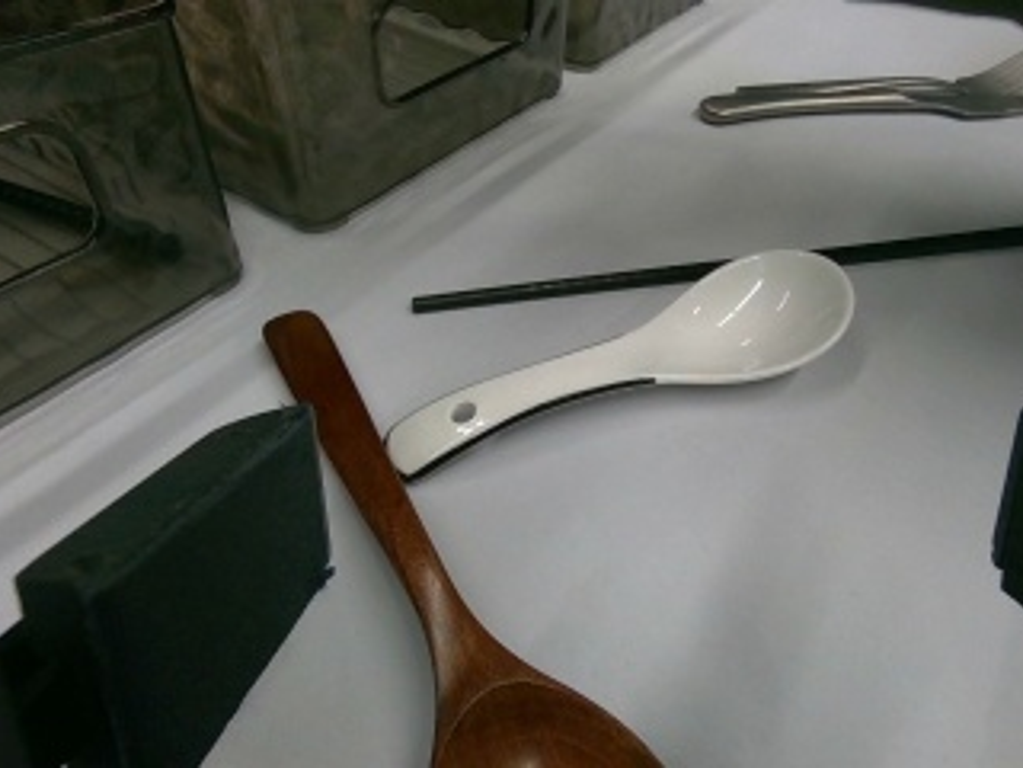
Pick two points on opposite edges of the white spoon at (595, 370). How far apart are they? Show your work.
True span ≈ 13.3 cm
Endpoints: (388, 440), (849, 286)
Span in the image = √((849 - 388)² + (440 - 286)²) = 486 px
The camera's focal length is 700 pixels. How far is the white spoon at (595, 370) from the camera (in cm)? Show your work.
Depth = focal length · true span / span in the image = 700 · 13.3 / 486 = 19.2 cm
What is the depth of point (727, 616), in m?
0.15
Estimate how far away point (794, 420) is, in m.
0.19
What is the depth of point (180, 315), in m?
0.19
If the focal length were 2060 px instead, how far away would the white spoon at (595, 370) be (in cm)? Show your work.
Depth = focal length · true span / span in the image = 2060 · 13.3 / 486 = 56.4 cm
